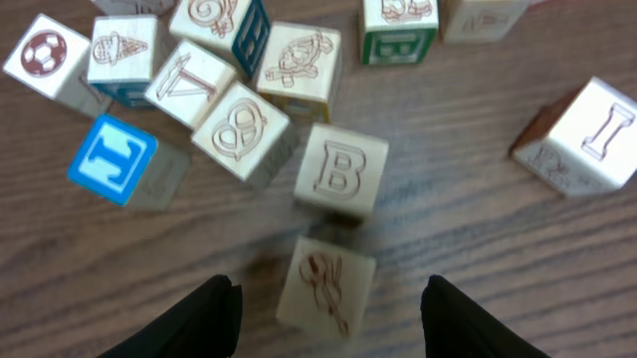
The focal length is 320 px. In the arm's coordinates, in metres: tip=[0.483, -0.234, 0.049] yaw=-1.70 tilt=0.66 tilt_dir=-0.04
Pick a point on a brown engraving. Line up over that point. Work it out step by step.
Brown engraving: at (325, 283)
Spot straight below the gripper: (321, 284)
Gap right in the image ≈ 0.001 m
Gap up in the image ≈ 0.000 m
Image right, in the arm's axes = (cos(yaw), sin(yaw)) = (cos(-1.70), sin(-1.70)) = (-0.129, -0.992)
Image up, in the arm's axes = (-sin(yaw), cos(yaw)) = (0.992, -0.129)
Move = gap right × image right + gap up × image up = 0.001 × (-0.129, -0.992) + 0.000 × (0.992, -0.129) = (0.000, -0.001) m
Target = tip + move = (0.483, -0.234) + (0.000, -0.001) = (0.483, -0.235) m
Distance to move = √(0.000² + (-0.001)²) = 0.001 m
Lined up to begin with (within 0.02 m)? 0.001 < 0.02, so yes
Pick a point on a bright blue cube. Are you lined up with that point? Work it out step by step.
Bright blue cube: at (112, 158)
Spot straight below the gripper: (321, 284)
Gap right in the image ≈ -0.085 m
Gap up in the image ≈ 0.047 m
Image right, in the arm's axes = (cos(yaw), sin(yaw)) = (cos(-1.70), sin(-1.70)) = (-0.129, -0.992)
Image up, in the arm's axes = (-sin(yaw), cos(yaw)) = (0.992, -0.129)
Move = gap right × image right + gap up × image up = -0.085 × (-0.129, -0.992) + 0.047 × (0.992, -0.129) = (0.058, 0.078) m
Target = tip + move = (0.483, -0.234) + (0.058, 0.078) = (0.541, -0.156) m
Distance to move = √(0.058² + 0.078²) = 0.097 m
Lined up (within 0.02 m)? 0.097 ≥ 0.02, so no
